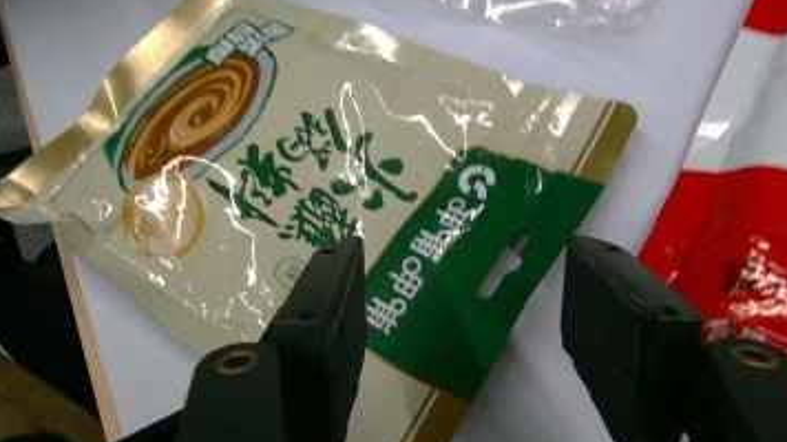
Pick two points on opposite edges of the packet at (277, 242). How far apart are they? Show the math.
Actual size: about 12.9 cm
Edge pixels: (198, 351), (420, 48)
Apparent size = sqrt((420 - 198)^2 + (351 - 48)^2) = 376 px
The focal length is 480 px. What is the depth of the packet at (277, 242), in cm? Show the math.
Depth = focal length * actual size / apparent size = 480 * 12.9 / 376 = 16.5 cm
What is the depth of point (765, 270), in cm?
11.1
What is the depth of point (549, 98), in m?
0.160
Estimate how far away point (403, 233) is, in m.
0.147
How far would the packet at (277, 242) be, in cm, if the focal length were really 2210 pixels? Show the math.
Depth = focal length * actual size / apparent size = 2210 * 12.9 / 376 = 75.8 cm
